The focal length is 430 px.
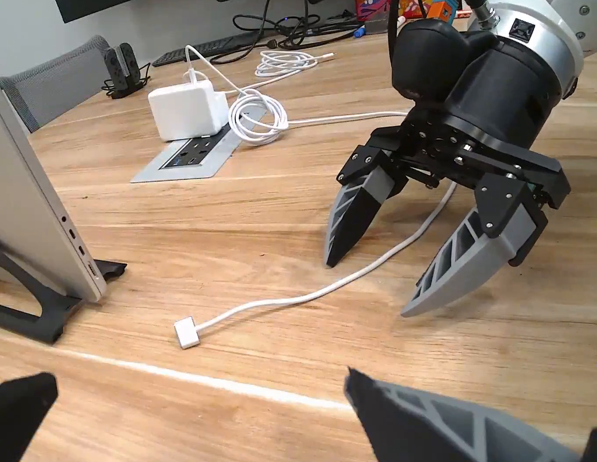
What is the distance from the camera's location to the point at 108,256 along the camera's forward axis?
37.9 cm

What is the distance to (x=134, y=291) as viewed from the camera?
32.5cm

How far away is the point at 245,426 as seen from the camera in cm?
21.5

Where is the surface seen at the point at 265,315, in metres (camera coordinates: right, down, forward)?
(-0.019, 0.055, 0.285)

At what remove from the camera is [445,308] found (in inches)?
10.66

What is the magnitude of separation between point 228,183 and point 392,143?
0.199 metres

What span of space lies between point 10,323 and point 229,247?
7.65 inches

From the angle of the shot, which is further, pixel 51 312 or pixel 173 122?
pixel 173 122

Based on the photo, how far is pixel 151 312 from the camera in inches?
11.89

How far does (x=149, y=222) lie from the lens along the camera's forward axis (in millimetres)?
420

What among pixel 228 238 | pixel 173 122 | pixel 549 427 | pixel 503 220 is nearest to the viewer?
pixel 549 427

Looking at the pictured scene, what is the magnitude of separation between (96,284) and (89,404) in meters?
0.094

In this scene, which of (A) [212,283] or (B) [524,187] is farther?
(A) [212,283]

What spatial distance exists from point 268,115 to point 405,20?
0.644 meters

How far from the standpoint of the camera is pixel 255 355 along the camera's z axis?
256mm

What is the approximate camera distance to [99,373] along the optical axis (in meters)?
0.256

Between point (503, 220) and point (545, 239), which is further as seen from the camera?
point (545, 239)

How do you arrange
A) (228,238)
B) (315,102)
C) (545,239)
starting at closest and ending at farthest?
(545,239), (228,238), (315,102)

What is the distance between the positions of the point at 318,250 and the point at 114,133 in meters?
0.566

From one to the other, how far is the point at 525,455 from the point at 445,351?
0.178 m

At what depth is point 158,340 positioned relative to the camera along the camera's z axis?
0.276m

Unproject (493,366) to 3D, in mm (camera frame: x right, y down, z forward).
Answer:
(104, 69, 231)

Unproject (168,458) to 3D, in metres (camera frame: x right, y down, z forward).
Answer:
(-0.063, 0.118, 0.202)
